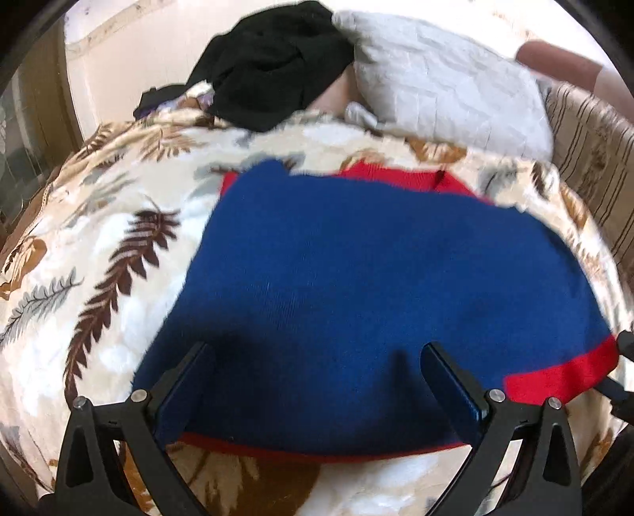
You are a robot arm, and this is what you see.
the spot at (484, 380) to the spot at (388, 391) dist (millimetres): 59
est. distance the spot at (194, 87) to the spot at (307, 196) (millimetres): 618
the spot at (194, 87) observed depth (millimetres): 461
